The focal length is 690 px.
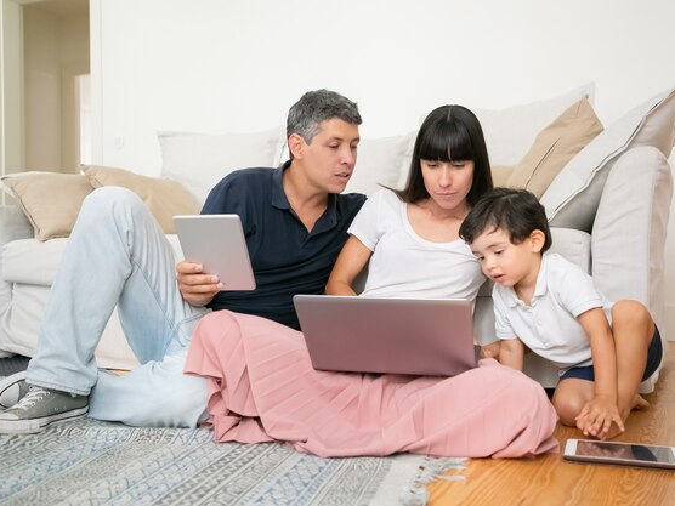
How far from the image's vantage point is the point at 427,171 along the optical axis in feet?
5.62

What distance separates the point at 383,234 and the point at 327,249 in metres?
0.16

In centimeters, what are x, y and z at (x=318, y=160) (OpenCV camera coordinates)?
(-5, -23, 175)

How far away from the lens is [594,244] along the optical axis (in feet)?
5.92

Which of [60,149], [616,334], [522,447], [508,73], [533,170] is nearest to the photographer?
[522,447]

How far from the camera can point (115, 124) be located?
4335 millimetres

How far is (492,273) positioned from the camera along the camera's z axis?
5.26 feet

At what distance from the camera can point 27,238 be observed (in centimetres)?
288

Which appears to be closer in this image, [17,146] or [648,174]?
[648,174]

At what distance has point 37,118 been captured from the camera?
5906mm

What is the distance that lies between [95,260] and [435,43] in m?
2.45

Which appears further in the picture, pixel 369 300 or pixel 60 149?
pixel 60 149

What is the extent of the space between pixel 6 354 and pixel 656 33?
3080 millimetres

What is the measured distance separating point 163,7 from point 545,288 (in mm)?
3416

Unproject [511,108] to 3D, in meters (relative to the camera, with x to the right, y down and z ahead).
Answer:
(0.70, -0.58, 2.80)

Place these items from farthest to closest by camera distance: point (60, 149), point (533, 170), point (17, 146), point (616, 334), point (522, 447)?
point (60, 149), point (17, 146), point (533, 170), point (616, 334), point (522, 447)

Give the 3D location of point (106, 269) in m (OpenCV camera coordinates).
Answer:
(-0.51, 0.04, 1.53)

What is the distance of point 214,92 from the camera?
4.05 meters

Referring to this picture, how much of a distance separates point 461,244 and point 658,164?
0.56 meters

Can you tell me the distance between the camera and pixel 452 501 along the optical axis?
1080 millimetres

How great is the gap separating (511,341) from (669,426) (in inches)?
15.8

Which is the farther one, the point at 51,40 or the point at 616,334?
the point at 51,40

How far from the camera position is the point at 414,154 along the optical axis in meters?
1.78
